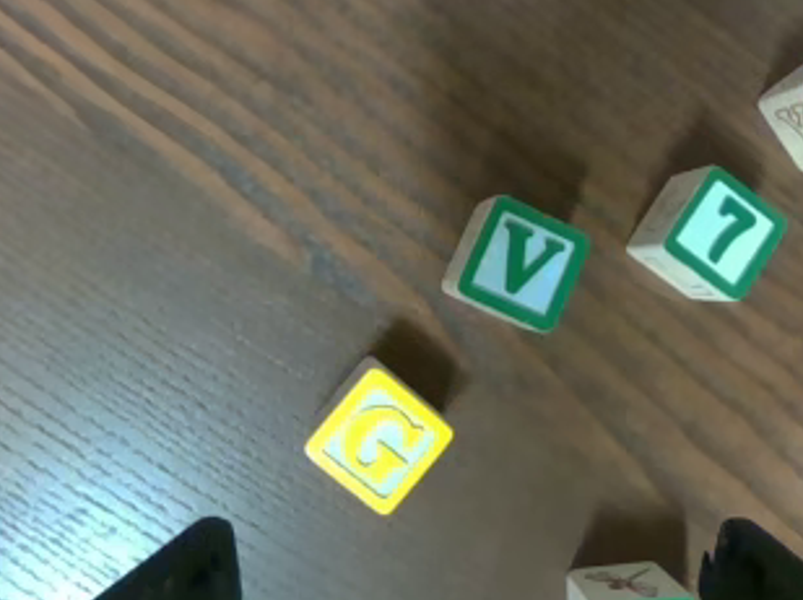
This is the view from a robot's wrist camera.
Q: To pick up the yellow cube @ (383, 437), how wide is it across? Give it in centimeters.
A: I'd put it at 3.3 centimeters.
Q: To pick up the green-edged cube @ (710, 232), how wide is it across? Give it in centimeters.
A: I'd put it at 3.7 centimeters.
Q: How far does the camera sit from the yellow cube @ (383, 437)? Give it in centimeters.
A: Looks like 22.9 centimeters.
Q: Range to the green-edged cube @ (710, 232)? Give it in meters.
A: It's 0.245 meters away.
